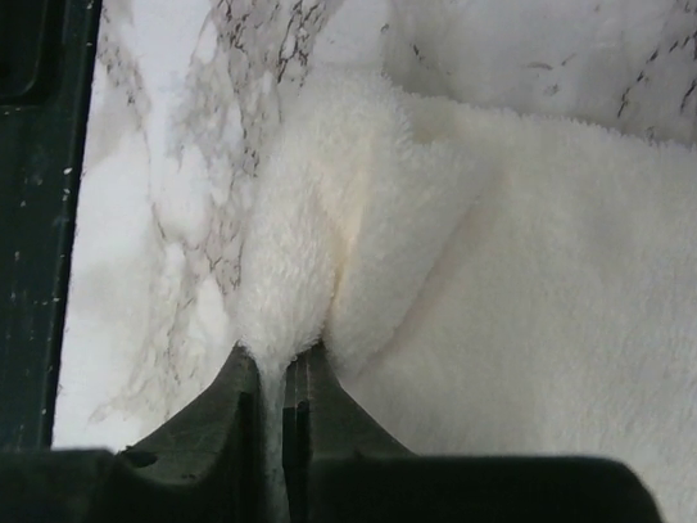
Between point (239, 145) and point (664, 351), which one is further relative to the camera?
point (239, 145)

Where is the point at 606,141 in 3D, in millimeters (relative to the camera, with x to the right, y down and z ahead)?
(63, -29, 143)

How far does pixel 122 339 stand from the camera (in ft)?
0.580

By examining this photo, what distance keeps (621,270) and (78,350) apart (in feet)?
0.540

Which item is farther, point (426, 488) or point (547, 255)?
point (547, 255)

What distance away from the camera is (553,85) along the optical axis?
152mm

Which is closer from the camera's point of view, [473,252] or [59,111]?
[473,252]

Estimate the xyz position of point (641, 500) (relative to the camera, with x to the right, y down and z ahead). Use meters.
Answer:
(0.017, 0.014, 0.034)

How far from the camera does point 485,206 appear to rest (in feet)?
0.482

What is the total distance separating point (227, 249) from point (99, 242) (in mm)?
48

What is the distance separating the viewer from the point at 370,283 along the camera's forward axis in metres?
0.132

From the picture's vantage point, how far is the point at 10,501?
3.0 cm

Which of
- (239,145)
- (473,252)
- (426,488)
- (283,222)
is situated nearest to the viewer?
(426,488)

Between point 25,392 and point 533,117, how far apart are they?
18.5 centimetres

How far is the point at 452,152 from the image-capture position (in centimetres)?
14.1

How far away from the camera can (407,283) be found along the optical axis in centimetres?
13.9

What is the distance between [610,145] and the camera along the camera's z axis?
0.468 ft

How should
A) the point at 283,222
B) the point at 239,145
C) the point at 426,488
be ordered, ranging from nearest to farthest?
1. the point at 426,488
2. the point at 283,222
3. the point at 239,145

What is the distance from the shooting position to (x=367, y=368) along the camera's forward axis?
148 millimetres

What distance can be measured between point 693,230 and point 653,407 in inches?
1.68

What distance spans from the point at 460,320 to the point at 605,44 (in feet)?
0.263

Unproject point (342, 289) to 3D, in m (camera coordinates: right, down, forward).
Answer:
(-0.002, 0.007, 0.131)

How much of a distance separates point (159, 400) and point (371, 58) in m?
0.123
